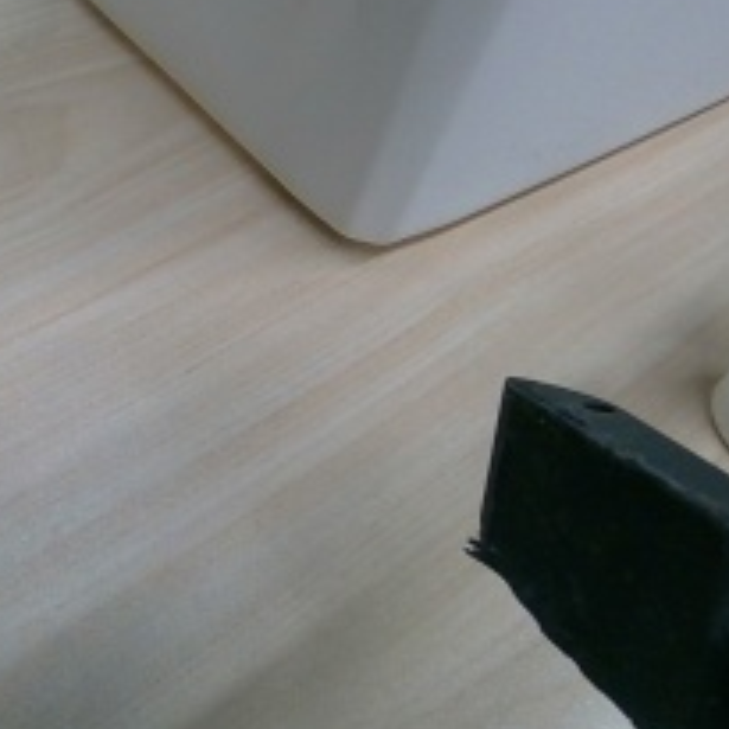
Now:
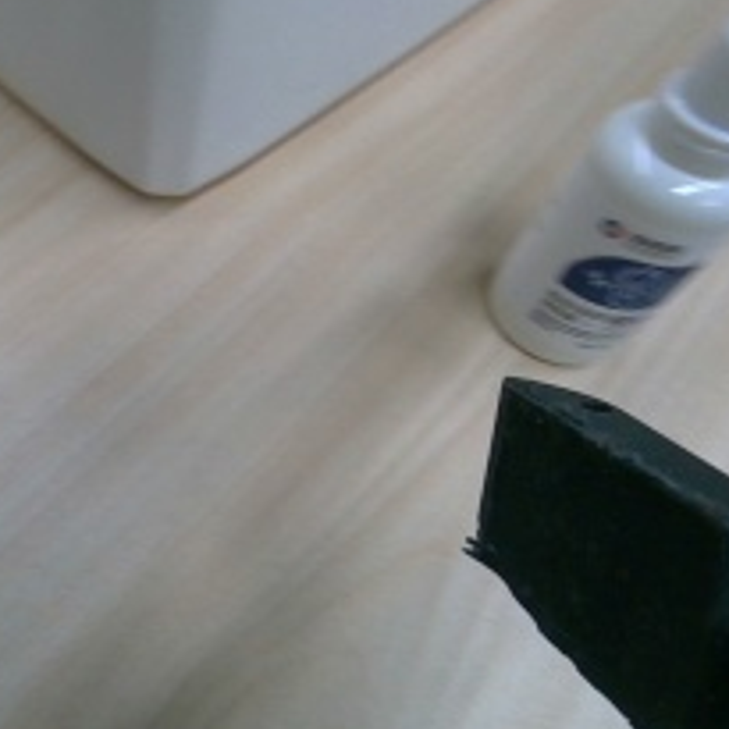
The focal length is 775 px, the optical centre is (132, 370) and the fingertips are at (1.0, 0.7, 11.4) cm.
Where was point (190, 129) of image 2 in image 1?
[415, 172]
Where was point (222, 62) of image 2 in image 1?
[472, 105]
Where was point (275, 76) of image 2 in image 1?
[511, 134]
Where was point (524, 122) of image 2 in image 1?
out of view
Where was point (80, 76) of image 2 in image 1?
[305, 105]
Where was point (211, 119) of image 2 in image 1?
[438, 166]
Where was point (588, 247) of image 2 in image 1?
out of view
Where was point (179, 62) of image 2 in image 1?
[429, 97]
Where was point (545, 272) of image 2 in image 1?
out of view
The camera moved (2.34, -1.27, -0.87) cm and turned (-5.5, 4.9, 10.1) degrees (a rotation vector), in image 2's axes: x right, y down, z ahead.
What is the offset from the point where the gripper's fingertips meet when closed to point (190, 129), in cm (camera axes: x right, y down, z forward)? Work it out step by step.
Match in image 1: (415, 172)
Lens distortion: small
Corrected for the turn = (415, 172) rotated by (5.5, -4.9, -10.1) degrees = (305, 55)
Disparity in x = 305 − 190 = 115 px
Pixels from centre = 305 − 132 = 173 px
Depth = (focal length × move right − pixels from centre × move ahead) / disparity = (775 × 2.34 − 173 × (-0.87)) / 115 = (1813.5 − (-150.51)) / 115 = 1964.01 / 115 = 17.1 cm
Right of the camera = (x − centre x) × depth / focal length = (190 − 132) × 17.1 / 775 = 1.3 cm
Down from the camera = (y − centre y) × depth / focal length = (129 − 370) × 17.1 / 775 = -5.3 cm
From the fingertips = (right, down, depth) − fingertips = (1.3, -5.3, 17.1) − (1.0, 0.7, 11.4) = (0.3, -6.0, 5.7) cm
Between the fingers? no
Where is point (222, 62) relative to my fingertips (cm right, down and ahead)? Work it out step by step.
Match in image 1: (472, 105)
Lens distortion: small
Corrected for the turn = (472, 105) rotated by (5.5, -4.9, -10.1) degrees = (350, -22)
Disparity in x = 350 − 222 = 128 px
Pixels from centre = 350 − 132 = 218 px
Depth = (focal length × move right − pixels from centre × move ahead) / disparity = (775 × 2.34 − 218 × (-0.87)) / 128 = (1813.5 − (-189.66)) / 128 = 2003.16 / 128 = 15.6 cm
Right of the camera = (x − centre x) × depth / focal length = (222 − 132) × 15.6 / 775 = 1.8 cm
Down from the camera = (y − centre y) × depth / focal length = (62 − 370) × 15.6 / 775 = -6.2 cm
From the fingertips = (right, down, depth) − fingertips = (1.8, -6.2, 15.6) − (1.0, 0.7, 11.4) = (0.8, -6.9, 4.2) cm
Between the fingers? no
